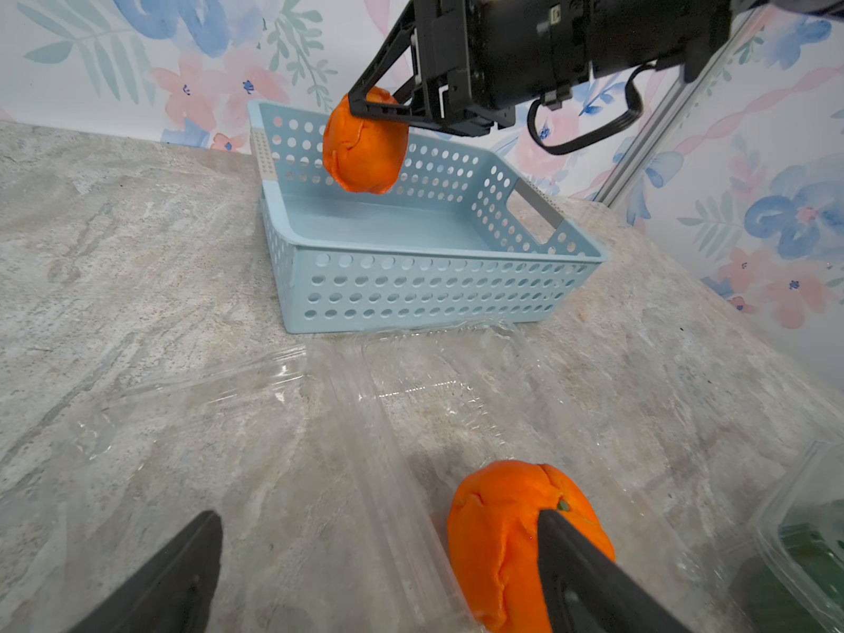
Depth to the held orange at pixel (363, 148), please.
approximately 26 cm

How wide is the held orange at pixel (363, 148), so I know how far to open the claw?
approximately 7 cm

